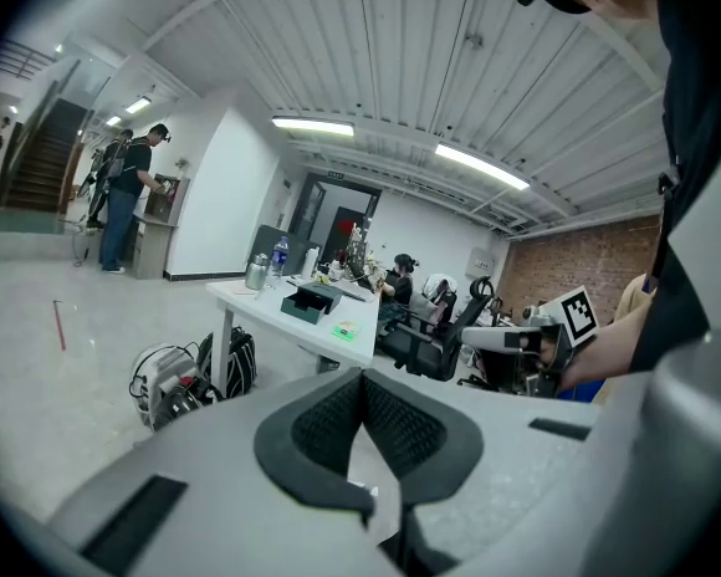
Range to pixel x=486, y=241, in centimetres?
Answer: Approx. 378.6 cm
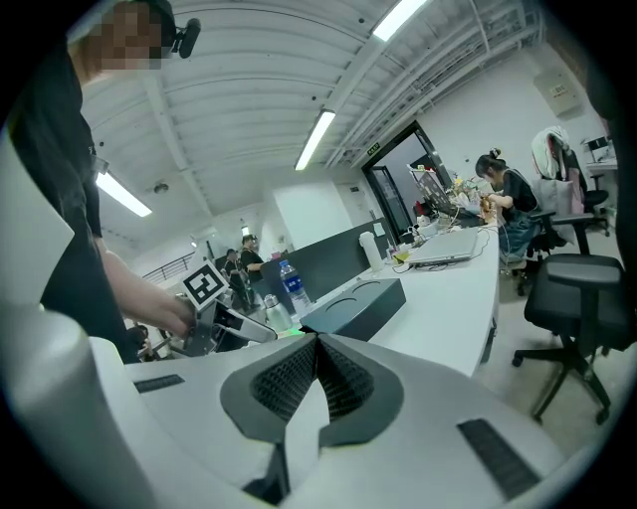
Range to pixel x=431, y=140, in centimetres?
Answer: Approx. 212.0 cm
